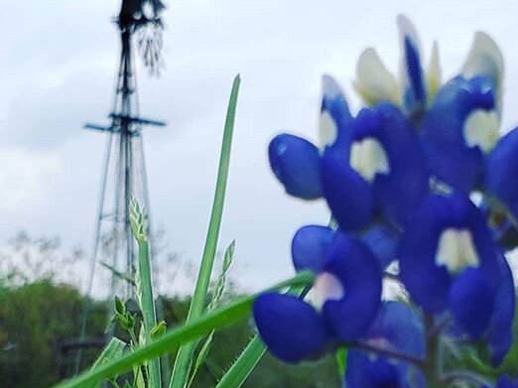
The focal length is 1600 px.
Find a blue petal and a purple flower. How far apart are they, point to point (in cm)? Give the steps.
Blue petal: at (398, 159), depth ≈ 22.7 cm
Purple flower: at (325, 299), depth ≈ 22.4 cm
Gap across the image ≈ 2.2 cm
Depth gap = 22.7 − 22.4 = 0.3 cm
Total distance = √(gap across the image² + depth gap²) = √(2.2² + 0.3²) = 2.2 cm
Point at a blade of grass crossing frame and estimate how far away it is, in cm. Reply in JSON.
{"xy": [203, 272], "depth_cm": 32.1}
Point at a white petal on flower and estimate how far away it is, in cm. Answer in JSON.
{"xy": [485, 63], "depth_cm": 24.2}
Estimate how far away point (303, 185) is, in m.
0.240
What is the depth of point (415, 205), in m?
0.228
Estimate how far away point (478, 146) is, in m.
0.233
